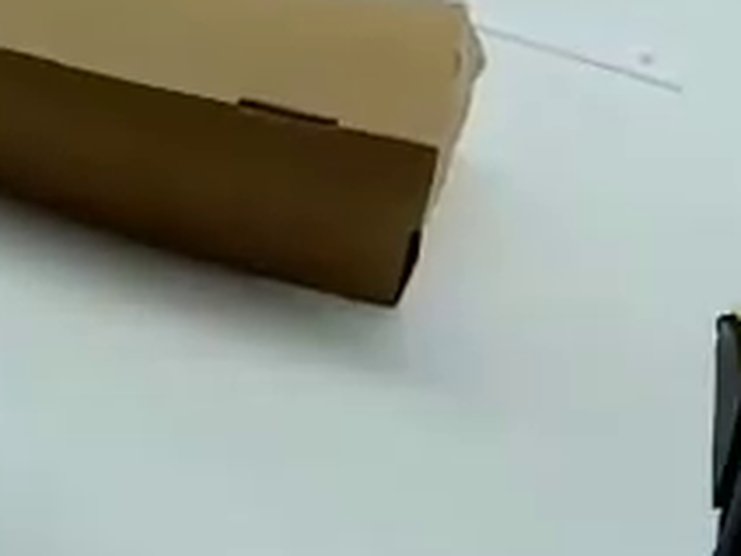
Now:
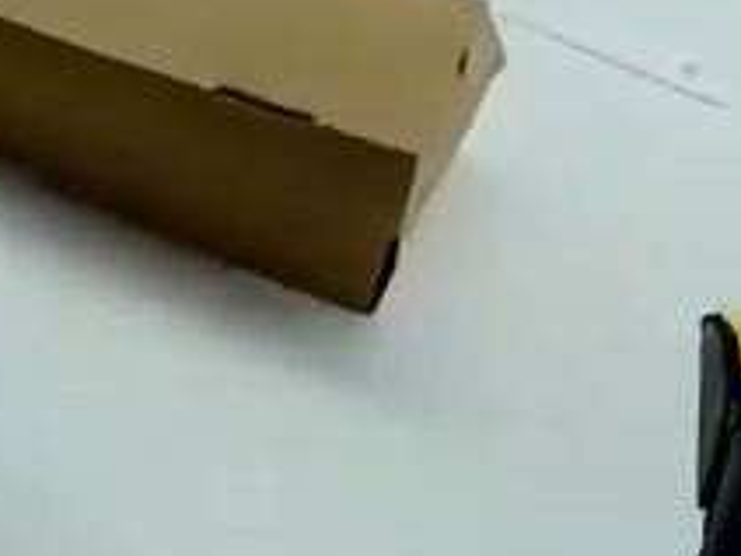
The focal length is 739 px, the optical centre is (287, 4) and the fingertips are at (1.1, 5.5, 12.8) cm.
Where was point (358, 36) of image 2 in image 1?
[362, 47]
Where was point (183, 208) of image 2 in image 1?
[198, 222]
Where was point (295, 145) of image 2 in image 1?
[306, 153]
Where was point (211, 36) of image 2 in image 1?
[218, 55]
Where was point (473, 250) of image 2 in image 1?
[479, 243]
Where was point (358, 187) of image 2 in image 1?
[375, 186]
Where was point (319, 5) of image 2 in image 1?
[315, 20]
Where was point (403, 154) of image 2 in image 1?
[426, 148]
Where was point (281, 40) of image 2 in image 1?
[288, 54]
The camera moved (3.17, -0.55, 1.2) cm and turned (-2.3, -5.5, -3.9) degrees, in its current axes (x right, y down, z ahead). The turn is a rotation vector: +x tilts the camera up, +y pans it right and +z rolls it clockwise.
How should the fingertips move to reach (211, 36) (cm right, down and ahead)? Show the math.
In image 1: (218, 55)
Lens distortion: small
Corrected for the turn = (218, 55) rotated by (2.3, 5.5, 3.9) degrees = (287, 23)
Disparity in x = 287 - 211 = 76 px
Pixels from centre = 287 - 287 = 0 px
Depth = (focal length * move right - pixels from centre * move ahead) / disparity = (739 * 3.17 - 0 * 1.2) / 76 = (2342.63 - 0) / 76 = 2342.63 / 76 = 30.8 cm
Right of the camera = (x - centre x) * depth / focal length = (211 - 287) * 30.8 / 739 = -3.2 cm
Down from the camera = (y - centre y) * depth / focal length = (36 - 4) * 30.8 / 739 = 1.3 cm
Offset = (right, down, depth) - fingertips = (-3.2, 1.3, 30.8) - (1.1, 5.5, 12.8) = (-4.3, -4.2, 18.0) cm
Between the fingers? no
